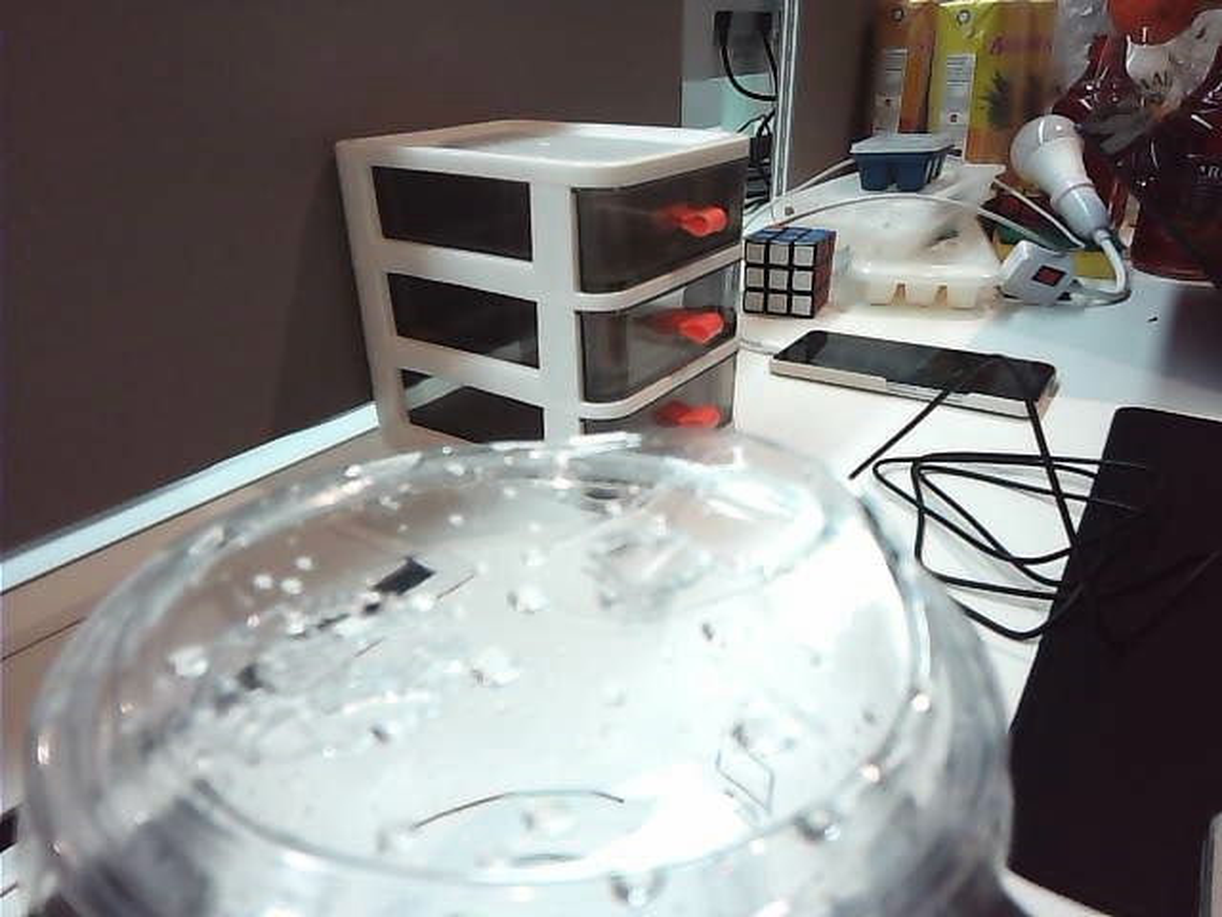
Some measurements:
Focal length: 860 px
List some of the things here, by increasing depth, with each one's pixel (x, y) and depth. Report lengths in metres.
black flat pad: [1117, 725], 0.271 m
white plastic drawer unit: [571, 274], 0.357 m
black cable: [911, 480], 0.428 m
black smartphone: [984, 383], 0.519 m
rubik's cube: [787, 270], 0.666 m
white light bulb: [1047, 151], 0.788 m
yellow juice carton: [991, 67], 0.800 m
dark red bottle: [1104, 88], 0.856 m

